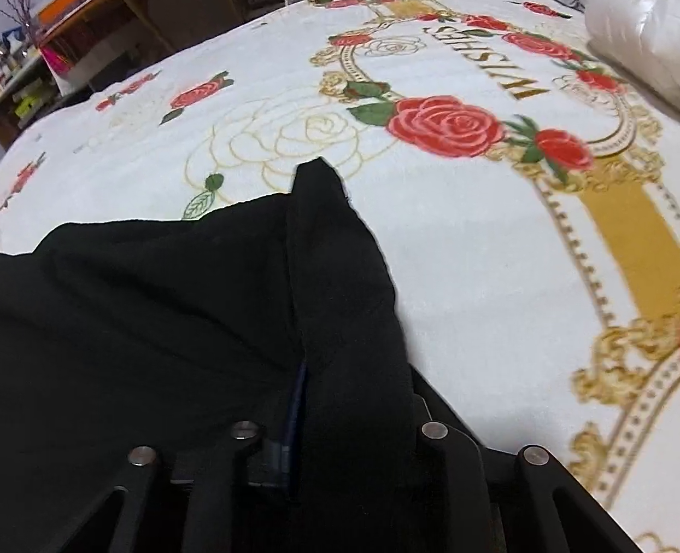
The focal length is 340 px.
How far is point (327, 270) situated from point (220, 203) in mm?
127

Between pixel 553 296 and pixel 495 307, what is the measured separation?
36 millimetres

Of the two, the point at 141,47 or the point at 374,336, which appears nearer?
the point at 374,336

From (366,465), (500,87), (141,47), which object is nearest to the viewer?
(366,465)

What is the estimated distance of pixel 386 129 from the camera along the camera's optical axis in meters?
0.250

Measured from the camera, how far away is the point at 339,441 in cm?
9.7

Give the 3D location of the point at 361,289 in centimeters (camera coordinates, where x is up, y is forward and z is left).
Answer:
(-0.6, 15.4, -1.0)

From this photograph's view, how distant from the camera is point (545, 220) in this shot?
0.592 feet

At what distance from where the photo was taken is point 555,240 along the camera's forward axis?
17.2 centimetres

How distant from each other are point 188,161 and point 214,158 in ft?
0.106

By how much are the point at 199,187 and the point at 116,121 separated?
1.218 ft

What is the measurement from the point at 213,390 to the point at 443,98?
0.967 ft

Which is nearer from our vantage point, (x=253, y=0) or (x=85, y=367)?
(x=85, y=367)

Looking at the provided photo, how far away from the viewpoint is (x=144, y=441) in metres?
0.142

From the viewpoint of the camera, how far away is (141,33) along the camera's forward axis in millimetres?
1029

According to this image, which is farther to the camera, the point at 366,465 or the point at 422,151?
the point at 422,151

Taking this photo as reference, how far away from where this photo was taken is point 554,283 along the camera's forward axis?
159 millimetres

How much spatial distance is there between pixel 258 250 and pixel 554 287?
0.541ft

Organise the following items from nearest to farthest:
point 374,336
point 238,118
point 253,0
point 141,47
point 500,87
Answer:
1. point 374,336
2. point 500,87
3. point 238,118
4. point 253,0
5. point 141,47

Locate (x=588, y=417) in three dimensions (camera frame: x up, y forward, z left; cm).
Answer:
(-6.7, 11.9, -12.0)

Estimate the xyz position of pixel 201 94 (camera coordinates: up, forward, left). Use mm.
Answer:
(254, 390, 191)

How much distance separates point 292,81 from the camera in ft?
1.118

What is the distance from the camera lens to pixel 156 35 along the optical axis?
92.1 centimetres
